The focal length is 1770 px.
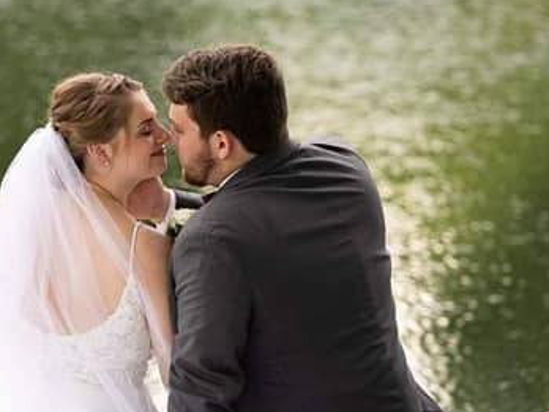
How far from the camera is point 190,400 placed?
483 cm

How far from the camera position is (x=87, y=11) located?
20.9 metres

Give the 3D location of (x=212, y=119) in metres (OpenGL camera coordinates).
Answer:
(-0.17, 0.23, -4.71)

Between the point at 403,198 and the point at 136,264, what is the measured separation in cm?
768

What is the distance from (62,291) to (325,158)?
2.88ft

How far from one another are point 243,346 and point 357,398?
343 mm

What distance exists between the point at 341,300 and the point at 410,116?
10872 millimetres

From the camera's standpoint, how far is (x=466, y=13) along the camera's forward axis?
21.2 meters

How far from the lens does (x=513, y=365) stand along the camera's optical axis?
9321 mm

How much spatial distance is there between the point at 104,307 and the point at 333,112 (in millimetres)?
10605

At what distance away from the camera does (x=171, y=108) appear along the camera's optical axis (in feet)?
15.4

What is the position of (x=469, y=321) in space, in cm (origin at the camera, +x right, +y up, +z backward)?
(109, -65, -996)

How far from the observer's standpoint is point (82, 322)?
5072 millimetres

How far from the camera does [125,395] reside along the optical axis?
5012 mm

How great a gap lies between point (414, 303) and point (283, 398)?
17.6 ft

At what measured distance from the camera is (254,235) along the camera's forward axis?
15.5ft

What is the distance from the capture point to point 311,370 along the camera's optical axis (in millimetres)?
4830

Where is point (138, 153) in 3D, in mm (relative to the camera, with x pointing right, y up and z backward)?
(-393, 150, -5078)
